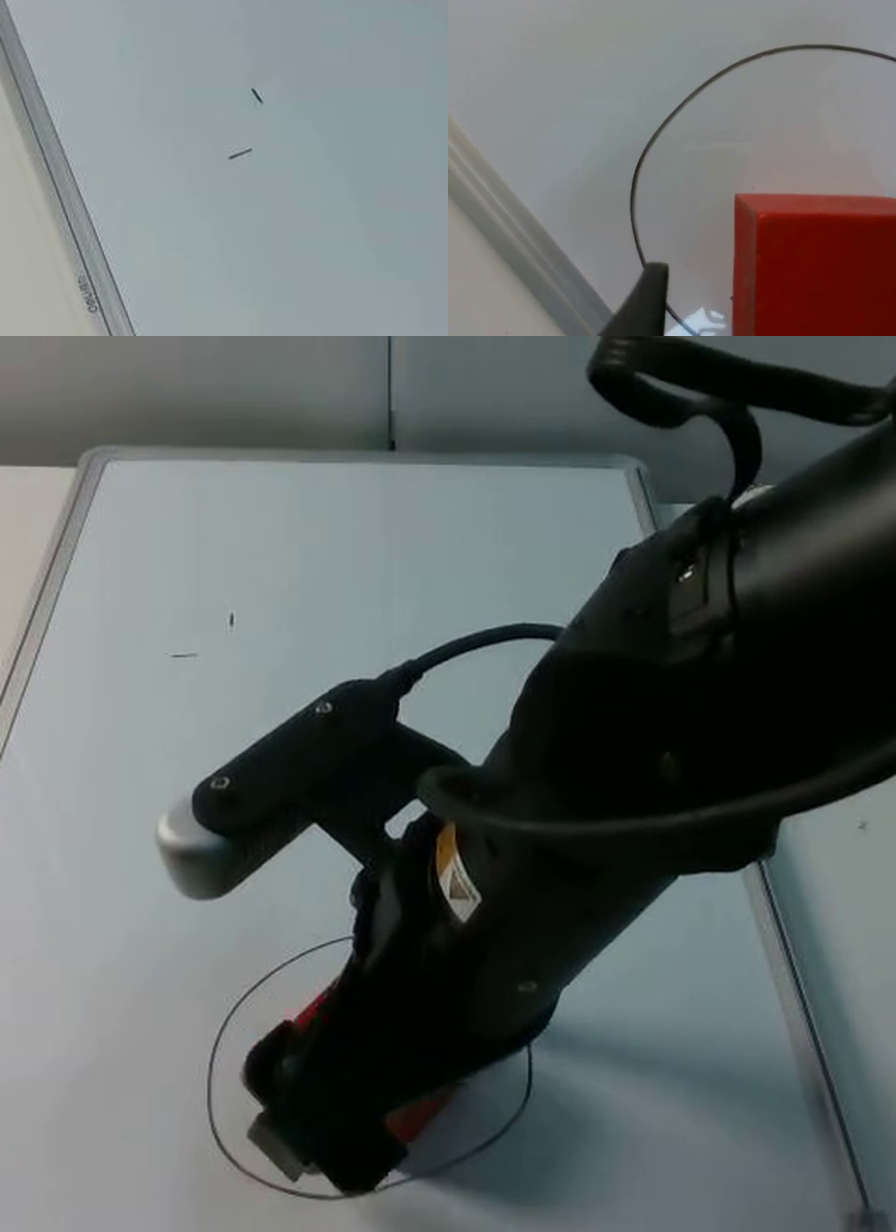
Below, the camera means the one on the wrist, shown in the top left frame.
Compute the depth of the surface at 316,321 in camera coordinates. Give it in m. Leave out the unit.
0.47
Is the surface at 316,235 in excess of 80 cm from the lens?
No.
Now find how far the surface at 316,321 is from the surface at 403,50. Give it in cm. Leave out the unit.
18
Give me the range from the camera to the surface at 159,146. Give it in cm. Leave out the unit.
54
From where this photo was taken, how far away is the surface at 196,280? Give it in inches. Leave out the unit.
19
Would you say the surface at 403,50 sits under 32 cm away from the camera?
No.
